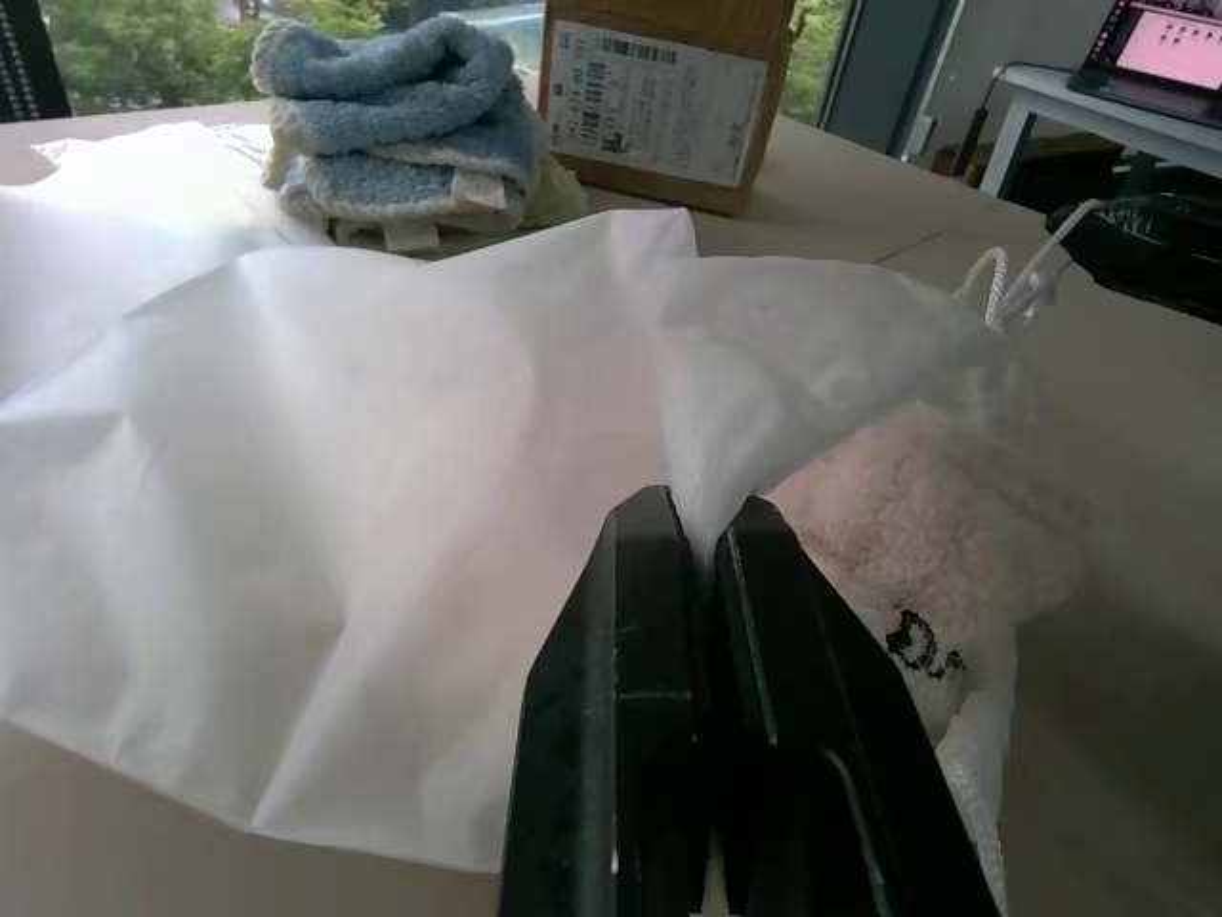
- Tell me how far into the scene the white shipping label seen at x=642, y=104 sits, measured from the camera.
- 43.7 centimetres
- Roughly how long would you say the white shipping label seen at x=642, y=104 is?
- 12.1 centimetres
